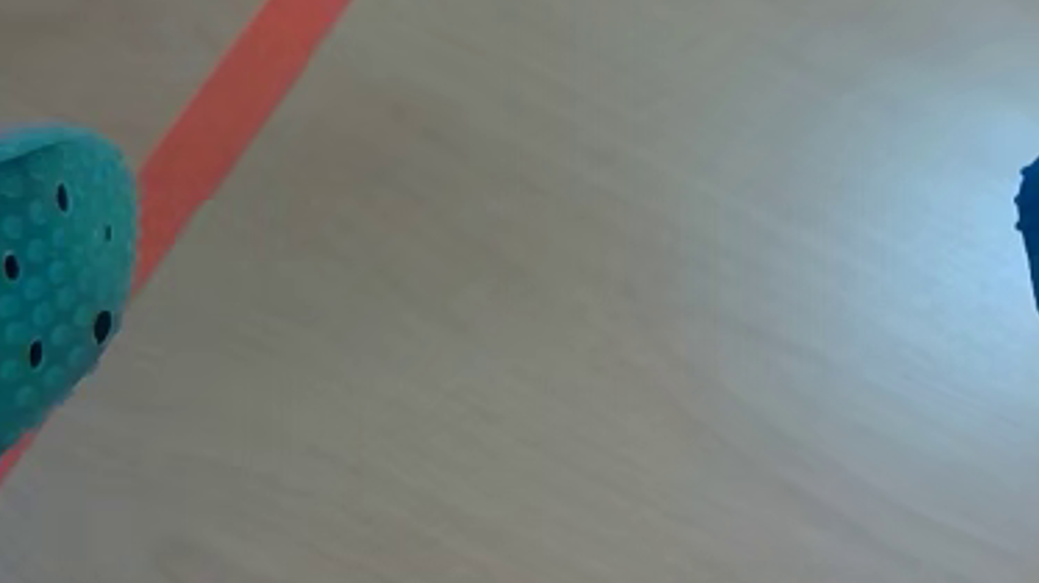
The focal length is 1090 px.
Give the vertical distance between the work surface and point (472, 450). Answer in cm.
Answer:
0.0
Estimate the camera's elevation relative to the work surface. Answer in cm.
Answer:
25.3
